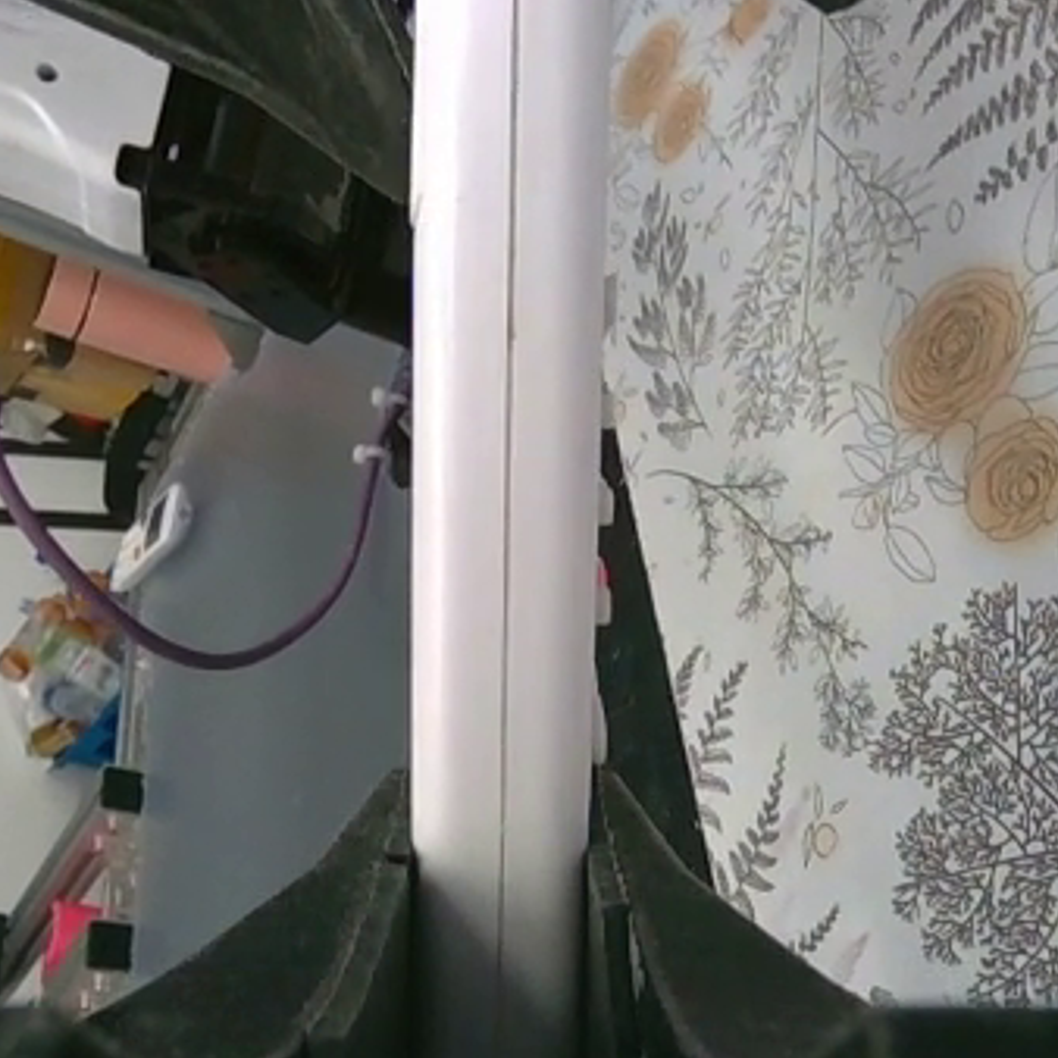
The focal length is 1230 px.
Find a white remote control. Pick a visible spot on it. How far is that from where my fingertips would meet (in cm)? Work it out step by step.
Where the fingertips would meet: pixel (506, 792), depth ≈ 14.9 cm
White remote control: pixel (511, 339), depth ≈ 10.3 cm
Ahead = object depth − fingertip depth = 10.3 − 14.9 = -4.6 cm
Right of the fingertips ≈ 0.1 cm
Down from the fingertips ≈ -4.4 cm
Straight-line distance = √(ahead² + right² + down²) = √((-4.6)² + 0.1² + (-4.4)²) = 6.4 cm
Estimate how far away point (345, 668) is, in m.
0.55
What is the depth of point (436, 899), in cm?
10.7
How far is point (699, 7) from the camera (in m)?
0.42
